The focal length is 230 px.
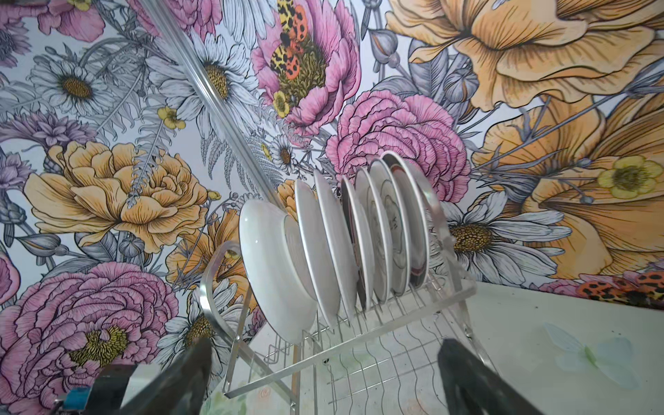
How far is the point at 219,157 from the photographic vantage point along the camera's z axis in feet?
2.56

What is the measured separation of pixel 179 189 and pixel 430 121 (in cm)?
69.3

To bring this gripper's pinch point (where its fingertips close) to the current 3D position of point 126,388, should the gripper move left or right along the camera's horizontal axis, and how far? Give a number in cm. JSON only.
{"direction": "left", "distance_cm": 16.8}

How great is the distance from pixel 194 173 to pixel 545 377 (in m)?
0.94

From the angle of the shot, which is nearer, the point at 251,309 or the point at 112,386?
the point at 112,386

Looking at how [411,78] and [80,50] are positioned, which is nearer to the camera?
[411,78]

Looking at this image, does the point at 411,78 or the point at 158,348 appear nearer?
the point at 411,78

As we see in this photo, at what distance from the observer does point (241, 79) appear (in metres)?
0.66

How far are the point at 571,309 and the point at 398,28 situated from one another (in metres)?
0.59

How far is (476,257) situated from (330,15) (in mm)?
587

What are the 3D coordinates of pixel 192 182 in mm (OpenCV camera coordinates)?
(-412, -110, 721)

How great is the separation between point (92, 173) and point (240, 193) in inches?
14.77

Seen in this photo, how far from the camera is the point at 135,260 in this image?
2.042 feet

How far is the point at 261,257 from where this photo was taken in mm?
257

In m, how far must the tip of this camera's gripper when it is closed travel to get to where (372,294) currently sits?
0.17

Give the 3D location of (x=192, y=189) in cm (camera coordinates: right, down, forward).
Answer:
(-41.2, -8.9, 72.3)

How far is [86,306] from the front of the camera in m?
0.56

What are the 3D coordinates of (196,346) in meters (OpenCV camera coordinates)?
(-0.047, 0.044, 0.086)

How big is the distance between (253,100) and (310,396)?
75.5cm

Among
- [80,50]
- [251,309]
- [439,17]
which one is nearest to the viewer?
[439,17]

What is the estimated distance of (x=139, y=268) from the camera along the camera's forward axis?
628 mm

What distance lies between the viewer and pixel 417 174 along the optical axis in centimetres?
26.2

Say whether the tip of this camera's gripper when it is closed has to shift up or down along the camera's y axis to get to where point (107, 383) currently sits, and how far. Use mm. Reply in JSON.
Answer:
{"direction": "down", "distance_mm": 76}

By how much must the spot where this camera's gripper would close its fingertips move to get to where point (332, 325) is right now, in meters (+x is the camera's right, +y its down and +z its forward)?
(0.010, 0.068, 0.185)

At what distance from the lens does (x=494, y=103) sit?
37.9cm

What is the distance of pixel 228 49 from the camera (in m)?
0.62

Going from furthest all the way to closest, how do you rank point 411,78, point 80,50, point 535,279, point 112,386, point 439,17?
point 80,50 > point 535,279 > point 411,78 > point 439,17 > point 112,386
